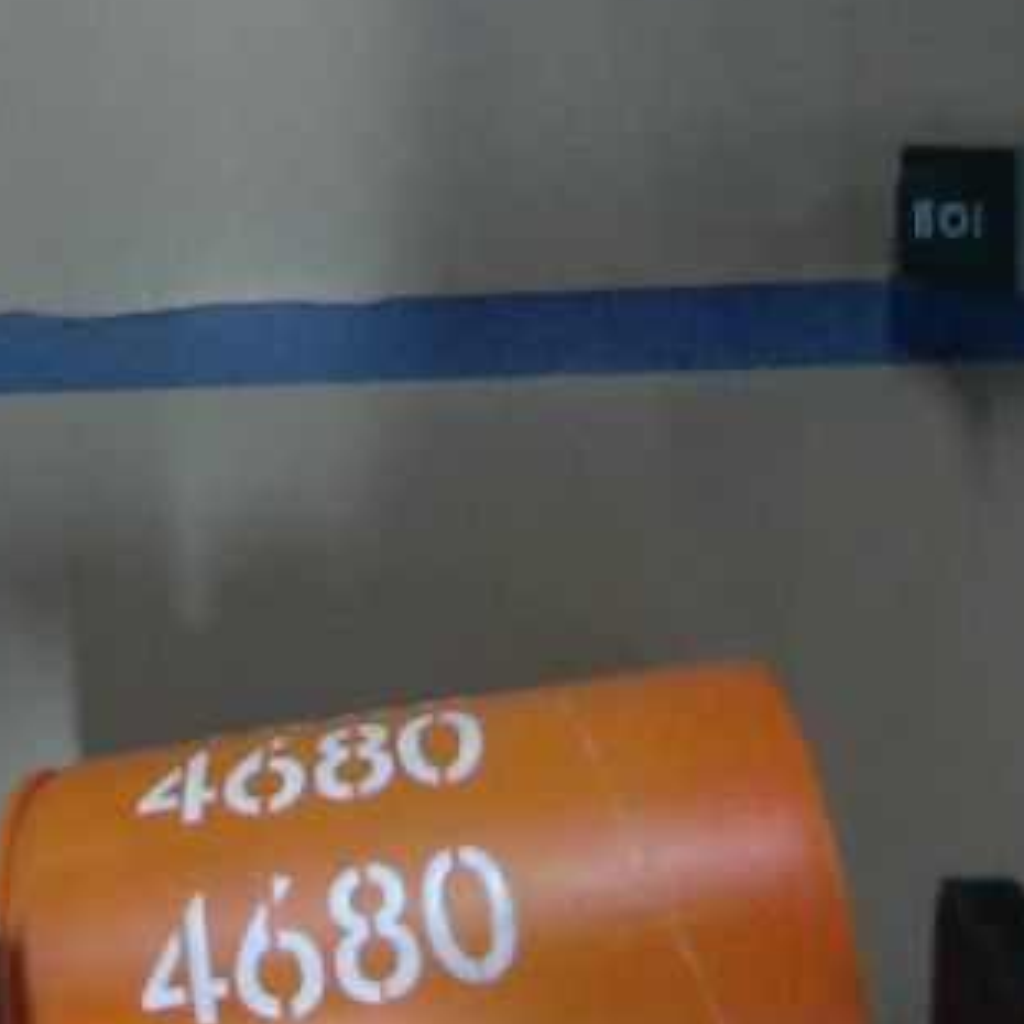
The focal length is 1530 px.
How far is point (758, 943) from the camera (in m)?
0.136
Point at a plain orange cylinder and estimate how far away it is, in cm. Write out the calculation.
Location: (536, 923)
Edge pixels: (3, 1003), (840, 885)
Apparent size = √((840 − 3)² + (1003 − 885)²) = 845 px
Real size ≈ 7.8 cm
Depth = focal length × real size ÷ apparent size = 1530 × 7.8 ÷ 845 = 14.1 cm
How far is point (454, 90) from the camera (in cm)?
18.0
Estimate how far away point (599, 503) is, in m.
0.182
